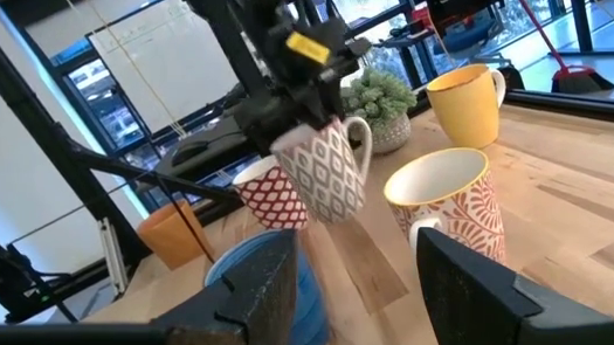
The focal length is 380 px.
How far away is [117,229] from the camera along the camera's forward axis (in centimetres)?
74.8

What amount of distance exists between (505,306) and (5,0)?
165.57 inches

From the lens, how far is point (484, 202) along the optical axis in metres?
0.274

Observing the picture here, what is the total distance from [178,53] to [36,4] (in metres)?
1.175

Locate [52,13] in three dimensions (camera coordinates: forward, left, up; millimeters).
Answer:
(3254, 2116, 1321)

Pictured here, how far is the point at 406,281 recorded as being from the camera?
36.5cm

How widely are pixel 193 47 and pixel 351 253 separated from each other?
326.2cm

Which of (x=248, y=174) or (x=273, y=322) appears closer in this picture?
(x=273, y=322)

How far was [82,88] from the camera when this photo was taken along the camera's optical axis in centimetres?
346.6

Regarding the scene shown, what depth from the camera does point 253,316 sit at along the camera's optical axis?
6.1 cm

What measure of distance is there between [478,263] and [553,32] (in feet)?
14.633

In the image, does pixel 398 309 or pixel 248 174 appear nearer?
pixel 398 309

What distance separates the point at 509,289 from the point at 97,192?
2.591ft

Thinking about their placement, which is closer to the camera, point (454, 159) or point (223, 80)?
point (454, 159)

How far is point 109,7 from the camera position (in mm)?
3287

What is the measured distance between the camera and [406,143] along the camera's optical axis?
67.2 centimetres

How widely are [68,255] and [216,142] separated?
8.979 feet

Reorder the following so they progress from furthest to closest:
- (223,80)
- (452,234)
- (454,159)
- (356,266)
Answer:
(223,80) → (356,266) → (454,159) → (452,234)

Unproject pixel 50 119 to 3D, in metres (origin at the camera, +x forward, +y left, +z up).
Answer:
(0.689, 0.452, 0.093)

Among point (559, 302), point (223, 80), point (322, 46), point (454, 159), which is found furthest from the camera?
point (223, 80)

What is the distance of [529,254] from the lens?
12.68 inches

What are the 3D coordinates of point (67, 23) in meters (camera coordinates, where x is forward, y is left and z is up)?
(3.294, 2.019, 1.251)

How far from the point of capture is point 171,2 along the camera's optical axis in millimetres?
3211
